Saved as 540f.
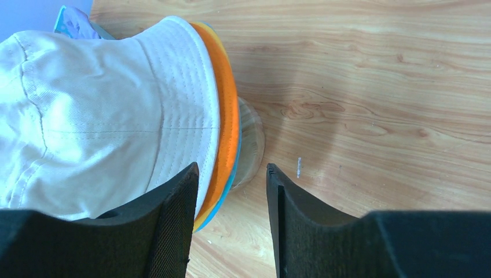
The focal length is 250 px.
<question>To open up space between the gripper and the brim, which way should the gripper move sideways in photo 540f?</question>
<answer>right</answer>
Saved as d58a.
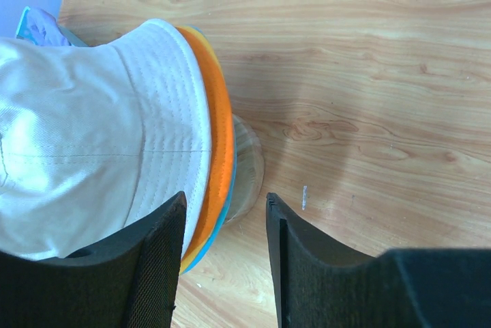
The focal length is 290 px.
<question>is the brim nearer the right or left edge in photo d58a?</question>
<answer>left</answer>
